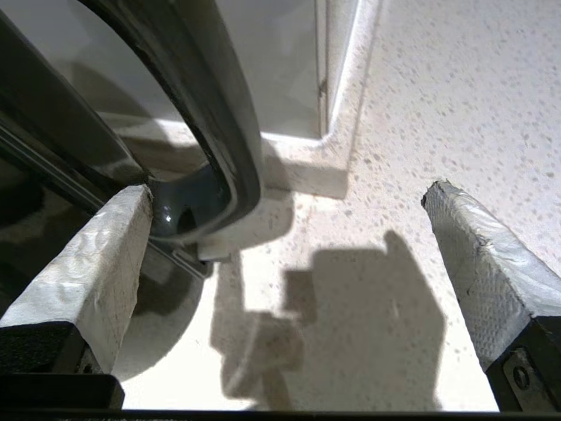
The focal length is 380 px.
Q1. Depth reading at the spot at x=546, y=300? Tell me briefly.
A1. Around 0.083 m.

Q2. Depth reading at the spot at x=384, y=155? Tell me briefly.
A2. Around 0.267 m.

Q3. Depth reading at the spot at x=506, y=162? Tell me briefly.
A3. Around 0.256 m.

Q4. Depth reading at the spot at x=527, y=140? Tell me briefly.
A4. Around 0.261 m.

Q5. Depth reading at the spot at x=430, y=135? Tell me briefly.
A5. Around 0.271 m.

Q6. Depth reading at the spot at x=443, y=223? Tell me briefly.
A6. Around 0.119 m.

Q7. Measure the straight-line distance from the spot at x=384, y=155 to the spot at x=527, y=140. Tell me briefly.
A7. Estimated: 0.093 m.

